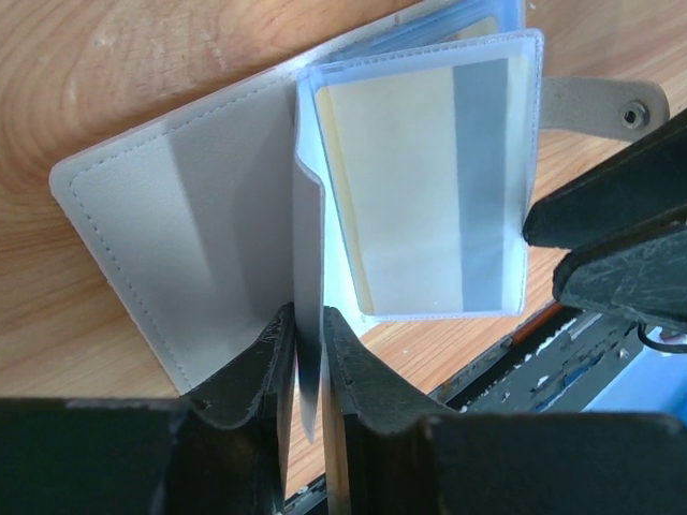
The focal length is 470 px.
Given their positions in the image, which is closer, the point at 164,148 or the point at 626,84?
the point at 164,148

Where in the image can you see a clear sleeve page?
(407, 193)

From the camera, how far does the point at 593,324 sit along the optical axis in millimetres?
336

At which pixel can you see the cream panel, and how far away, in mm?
[171,225], 115 mm

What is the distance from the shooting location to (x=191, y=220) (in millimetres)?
118

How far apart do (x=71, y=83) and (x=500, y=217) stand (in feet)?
0.377

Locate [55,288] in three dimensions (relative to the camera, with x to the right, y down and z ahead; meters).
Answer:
(-0.069, 0.007, 0.105)

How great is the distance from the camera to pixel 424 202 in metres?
0.138

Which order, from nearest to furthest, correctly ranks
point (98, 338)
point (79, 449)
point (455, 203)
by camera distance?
1. point (79, 449)
2. point (98, 338)
3. point (455, 203)

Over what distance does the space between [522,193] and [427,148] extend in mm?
30

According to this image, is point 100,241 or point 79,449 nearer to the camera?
point 79,449

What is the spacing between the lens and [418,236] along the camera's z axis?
0.145 metres

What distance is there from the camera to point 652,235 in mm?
103

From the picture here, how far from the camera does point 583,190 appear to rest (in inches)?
5.20

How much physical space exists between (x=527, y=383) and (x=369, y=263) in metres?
0.204

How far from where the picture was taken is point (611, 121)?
0.157m

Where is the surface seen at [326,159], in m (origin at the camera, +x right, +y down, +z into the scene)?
(-0.005, -0.028, 0.132)

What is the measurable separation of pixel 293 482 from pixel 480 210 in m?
0.135

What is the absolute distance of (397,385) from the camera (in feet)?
0.286
